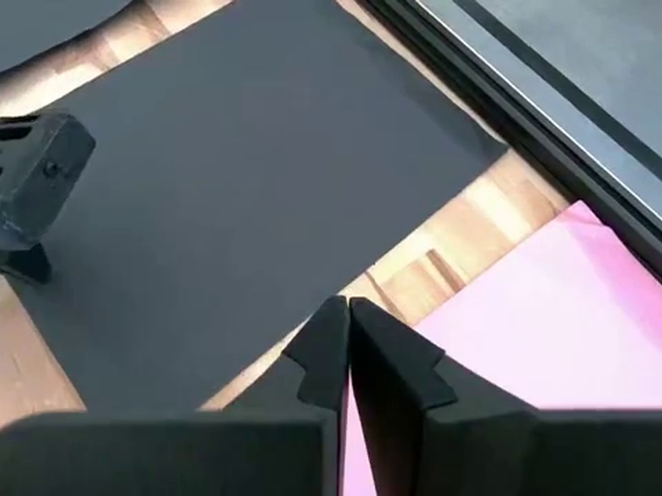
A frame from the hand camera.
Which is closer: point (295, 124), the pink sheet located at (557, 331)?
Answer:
The pink sheet located at (557, 331)
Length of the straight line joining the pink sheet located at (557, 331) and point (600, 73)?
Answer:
211mm
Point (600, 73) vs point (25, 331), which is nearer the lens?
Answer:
Point (25, 331)
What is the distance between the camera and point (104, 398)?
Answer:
229mm
